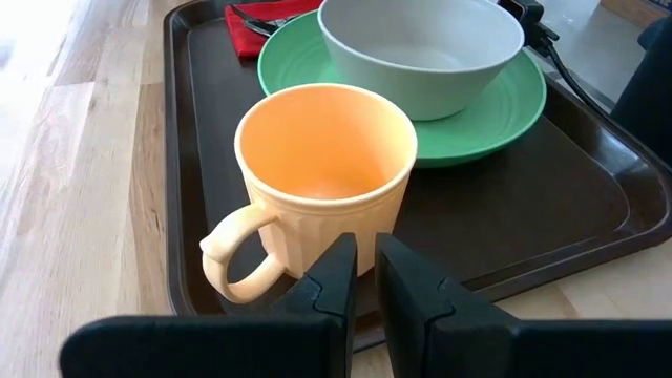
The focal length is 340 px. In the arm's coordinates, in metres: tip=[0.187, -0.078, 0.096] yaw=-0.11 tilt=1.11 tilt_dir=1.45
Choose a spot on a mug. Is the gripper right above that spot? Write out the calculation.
Mug: at (319, 172)
Where the gripper would land: (354, 348)
Error right in the picture ≈ -0.022 m
Error up in the picture ≈ 0.104 m
Picture right, in the arm's axes = (cos(yaw), sin(yaw)) = (cos(-0.11), sin(-0.11)) = (0.994, -0.110)
Picture up, in the arm's axes = (-sin(yaw), cos(yaw)) = (0.110, 0.994)
Move = error right × picture right + error up × picture up = -0.022 × (0.994, -0.110) + 0.104 × (0.110, 0.994) = (-0.010, 0.106) m
New position = tip + move = (0.187, -0.078) + (-0.010, 0.106) = (0.177, 0.028) m
Distance to move = √((-0.010)² + 0.106²) = 0.106 m
Lined up (within 0.02 m)? 0.106 ≥ 0.02, so no
